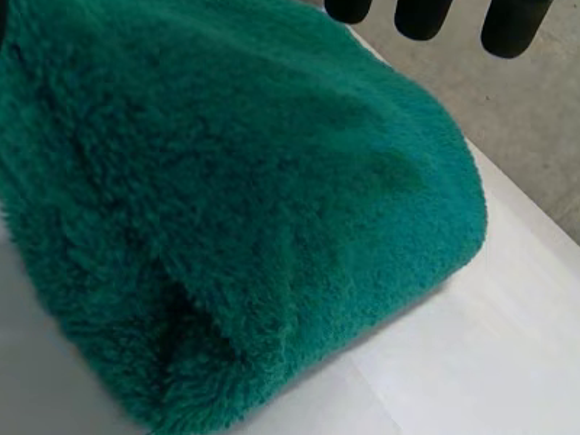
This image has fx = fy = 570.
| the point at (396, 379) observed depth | 19.6 cm |
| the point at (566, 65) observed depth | 66.2 cm |
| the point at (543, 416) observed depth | 24.4 cm |
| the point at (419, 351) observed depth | 22.0 cm |
